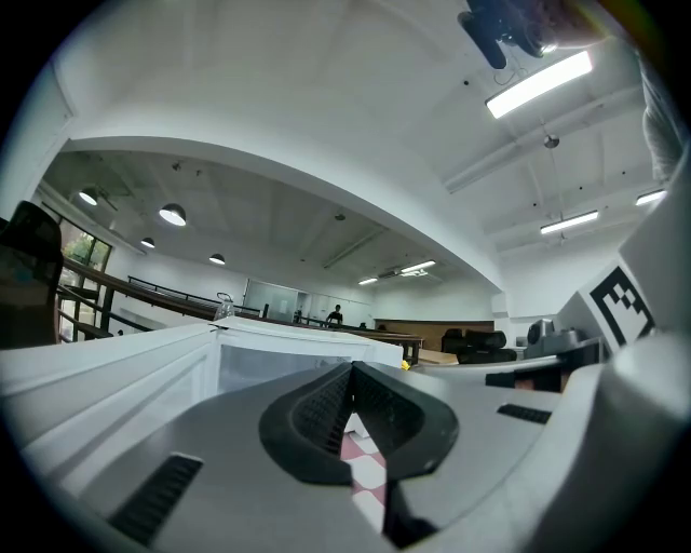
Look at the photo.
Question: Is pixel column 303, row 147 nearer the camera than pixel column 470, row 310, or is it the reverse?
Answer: pixel column 303, row 147

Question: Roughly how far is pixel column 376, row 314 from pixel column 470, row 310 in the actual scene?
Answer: about 9.3ft

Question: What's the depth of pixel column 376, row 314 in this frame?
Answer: about 17.5ft

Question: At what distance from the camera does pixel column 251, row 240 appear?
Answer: about 13.4ft

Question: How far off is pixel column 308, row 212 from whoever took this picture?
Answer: about 9.7ft

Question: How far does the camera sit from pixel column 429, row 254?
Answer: about 12.6ft

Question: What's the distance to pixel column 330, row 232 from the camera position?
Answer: about 11.6ft

